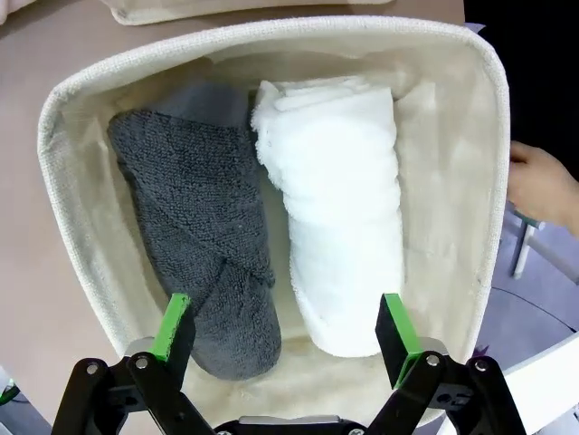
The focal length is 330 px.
Query: I'm curious how wide the dark grey towel at [199, 245] is.
1: 3.8 centimetres 2: 7.4 centimetres
Result: 2: 7.4 centimetres
Query: Could you estimate how far the white towel at [339, 236] is from the camera?
1: 2.5 centimetres 2: 20.0 centimetres 3: 5.0 centimetres 4: 10.0 centimetres
Result: 2: 20.0 centimetres
